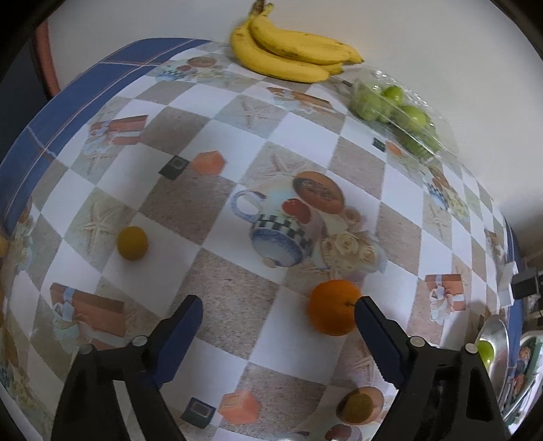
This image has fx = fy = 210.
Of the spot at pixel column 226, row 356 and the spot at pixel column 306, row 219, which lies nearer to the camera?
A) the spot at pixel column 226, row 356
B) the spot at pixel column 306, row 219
A
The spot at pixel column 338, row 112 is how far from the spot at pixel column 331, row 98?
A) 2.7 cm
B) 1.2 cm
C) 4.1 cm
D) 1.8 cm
C
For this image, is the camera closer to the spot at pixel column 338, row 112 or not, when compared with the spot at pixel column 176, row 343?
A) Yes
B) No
B
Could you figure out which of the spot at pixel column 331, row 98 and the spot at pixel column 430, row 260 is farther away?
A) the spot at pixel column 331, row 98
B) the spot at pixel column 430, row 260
A
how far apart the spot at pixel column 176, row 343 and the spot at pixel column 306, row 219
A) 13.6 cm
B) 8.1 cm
A
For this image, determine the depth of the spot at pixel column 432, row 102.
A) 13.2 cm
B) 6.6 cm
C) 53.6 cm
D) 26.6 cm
D
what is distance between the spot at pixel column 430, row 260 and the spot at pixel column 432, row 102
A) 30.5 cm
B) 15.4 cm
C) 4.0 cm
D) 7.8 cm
A
